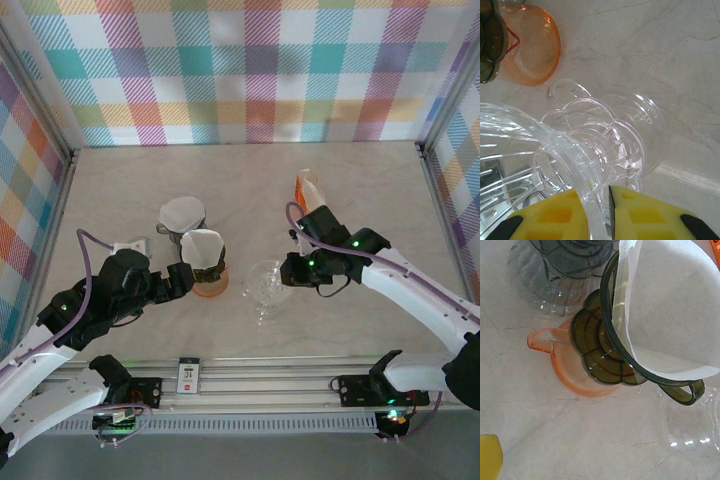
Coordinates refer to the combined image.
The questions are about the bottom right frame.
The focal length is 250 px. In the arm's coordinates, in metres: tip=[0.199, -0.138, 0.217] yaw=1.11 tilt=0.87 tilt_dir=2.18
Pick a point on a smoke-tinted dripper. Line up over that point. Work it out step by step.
Smoke-tinted dripper: pixel (566, 250)
Going straight down, the gripper lands at: (530, 434)
Offset right in the picture ≈ -0.001 m
Offset up in the picture ≈ 0.158 m
Picture right, in the arm's axes = (cos(yaw), sin(yaw)) = (cos(1.11), sin(1.11)) = (0.445, 0.896)
Picture up, in the arm's axes = (-sin(yaw), cos(yaw)) = (-0.896, 0.445)
Move = offset right × picture right + offset up × picture up = -0.001 × (0.445, 0.896) + 0.158 × (-0.896, 0.445) = (-0.142, 0.069) m
New position = tip + move = (0.199, -0.138) + (-0.142, 0.069) = (0.057, -0.069) m
Length of the move = √((-0.142)² + 0.069²) = 0.158 m
Lined up before the move (within 0.02 m)? 0.158 ≥ 0.02, so no
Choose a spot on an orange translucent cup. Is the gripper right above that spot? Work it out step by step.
Orange translucent cup: pixel (566, 373)
Going straight down, the gripper lands at: (530, 434)
Offset right in the picture ≈ 0.033 m
Offset up in the picture ≈ 0.067 m
Picture right, in the arm's axes = (cos(yaw), sin(yaw)) = (cos(1.11), sin(1.11)) = (0.445, 0.896)
Picture up, in the arm's axes = (-sin(yaw), cos(yaw)) = (-0.896, 0.445)
Move = offset right × picture right + offset up × picture up = 0.033 × (0.445, 0.896) + 0.067 × (-0.896, 0.445) = (-0.045, 0.059) m
New position = tip + move = (0.199, -0.138) + (-0.045, 0.059) = (0.154, -0.079) m
Length of the move = √((-0.045)² + 0.059²) = 0.074 m
Lined up (within 0.02 m)? 0.074 ≥ 0.02, so no
